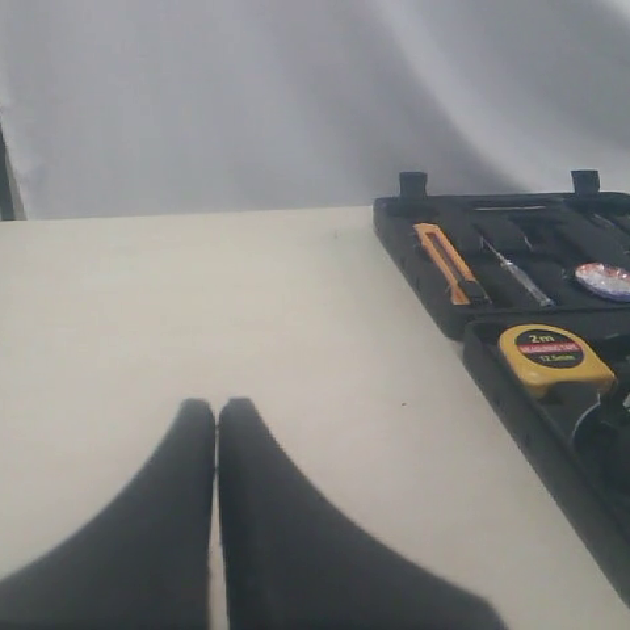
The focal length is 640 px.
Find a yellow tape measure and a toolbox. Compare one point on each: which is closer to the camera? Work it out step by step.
Yellow tape measure: at (545, 355), depth: about 40.3 cm
Toolbox: at (521, 276), depth: about 51.6 cm
Compare the depths: 40.3 < 51.6
Closer: yellow tape measure
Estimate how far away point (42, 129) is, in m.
0.823
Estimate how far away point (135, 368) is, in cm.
44.6
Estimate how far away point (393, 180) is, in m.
0.850
